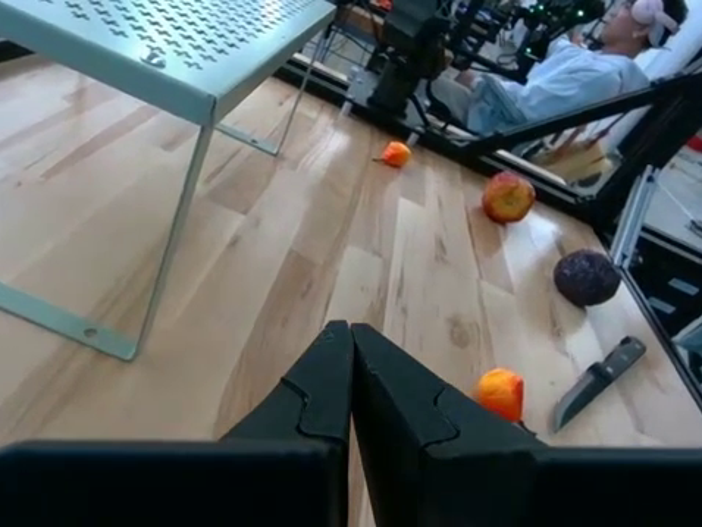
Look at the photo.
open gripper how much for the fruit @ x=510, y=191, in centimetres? 5.8
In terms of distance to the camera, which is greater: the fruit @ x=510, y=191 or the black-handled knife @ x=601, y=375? fruit
